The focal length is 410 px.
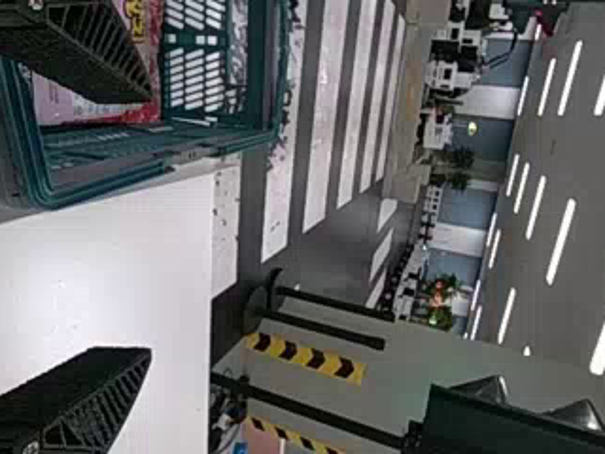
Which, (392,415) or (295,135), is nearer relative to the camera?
(392,415)

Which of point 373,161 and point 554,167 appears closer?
point 373,161

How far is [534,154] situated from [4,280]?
10.382m

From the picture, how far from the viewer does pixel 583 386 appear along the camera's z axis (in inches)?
100.58

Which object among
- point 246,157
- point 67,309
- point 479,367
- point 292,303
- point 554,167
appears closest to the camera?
point 67,309

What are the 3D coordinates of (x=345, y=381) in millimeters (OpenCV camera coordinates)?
(267, 972, 2580)

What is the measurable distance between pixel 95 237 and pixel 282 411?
8.652 feet

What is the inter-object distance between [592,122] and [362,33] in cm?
373.3

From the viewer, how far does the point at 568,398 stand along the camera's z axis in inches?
96.42

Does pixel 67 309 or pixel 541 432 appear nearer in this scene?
pixel 67 309

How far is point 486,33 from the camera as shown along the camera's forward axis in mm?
9224

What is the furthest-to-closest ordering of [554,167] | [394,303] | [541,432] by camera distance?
[394,303] > [554,167] > [541,432]

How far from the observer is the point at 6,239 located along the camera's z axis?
13.97 inches

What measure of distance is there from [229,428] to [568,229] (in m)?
5.175

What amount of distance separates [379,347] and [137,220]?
7.019 feet

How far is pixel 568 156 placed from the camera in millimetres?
6322

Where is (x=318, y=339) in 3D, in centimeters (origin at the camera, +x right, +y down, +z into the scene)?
(10.7, 75.7, 276.0)

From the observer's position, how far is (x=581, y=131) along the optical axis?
19.155 ft

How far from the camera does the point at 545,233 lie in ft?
22.102

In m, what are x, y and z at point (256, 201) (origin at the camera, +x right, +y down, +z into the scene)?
(-0.279, -0.154, 2.480)

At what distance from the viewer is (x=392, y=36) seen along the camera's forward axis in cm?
506.2

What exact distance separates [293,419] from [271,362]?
41.5cm

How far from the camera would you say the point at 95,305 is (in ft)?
1.524
